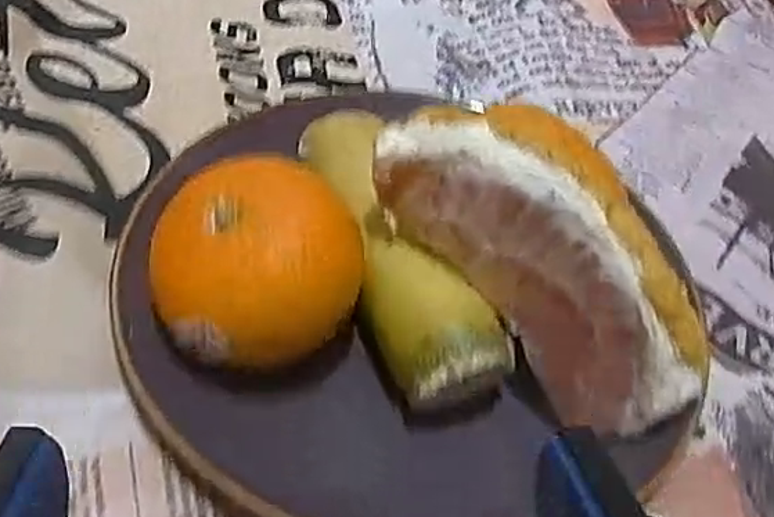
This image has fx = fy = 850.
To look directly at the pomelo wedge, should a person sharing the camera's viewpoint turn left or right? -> Right
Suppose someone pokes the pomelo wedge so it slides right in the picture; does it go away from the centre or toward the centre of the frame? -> Away from the centre
